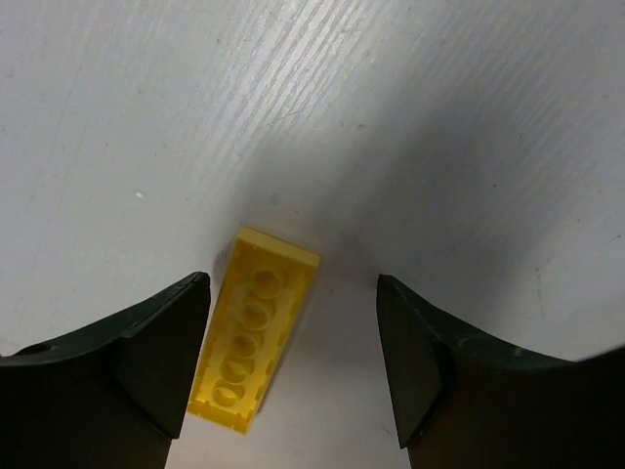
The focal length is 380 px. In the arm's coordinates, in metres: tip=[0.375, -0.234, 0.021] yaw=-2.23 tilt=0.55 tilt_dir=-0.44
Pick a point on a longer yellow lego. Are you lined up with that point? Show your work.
Longer yellow lego: at (270, 273)
Spot straight below the gripper: (291, 281)
Error right in the picture ~ -0.007 m
Error up in the picture ~ 0.004 m
Picture right, in the arm's axes = (cos(yaw), sin(yaw)) = (cos(-2.23), sin(-2.23)) = (-0.612, -0.790)
Picture up, in the arm's axes = (-sin(yaw), cos(yaw)) = (0.790, -0.612)
Move = error right * picture right + error up * picture up = -0.007 * (-0.612, -0.790) + 0.004 * (0.790, -0.612) = (0.007, 0.003) m
Target = tip + move = (0.375, -0.234) + (0.007, 0.003) = (0.382, -0.231) m
Distance to move = sqrt(0.007**2 + 0.003**2) = 0.008 m
Lined up (within 0.02 m)? 0.008 < 0.02, so yes
